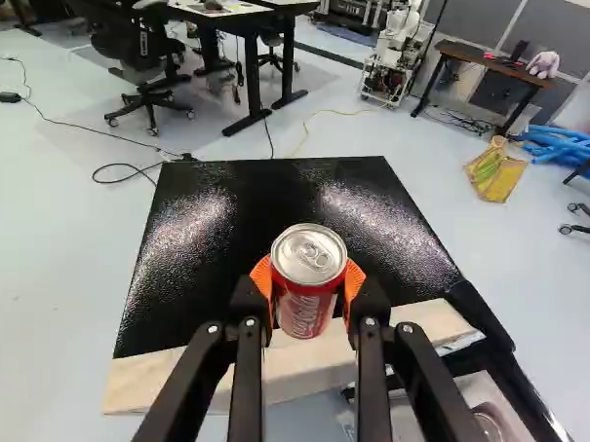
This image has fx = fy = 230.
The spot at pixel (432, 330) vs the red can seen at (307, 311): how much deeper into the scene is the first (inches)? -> 4.3
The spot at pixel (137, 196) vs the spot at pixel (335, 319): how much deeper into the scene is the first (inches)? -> 46.1
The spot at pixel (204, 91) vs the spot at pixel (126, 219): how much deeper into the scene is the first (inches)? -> 45.4
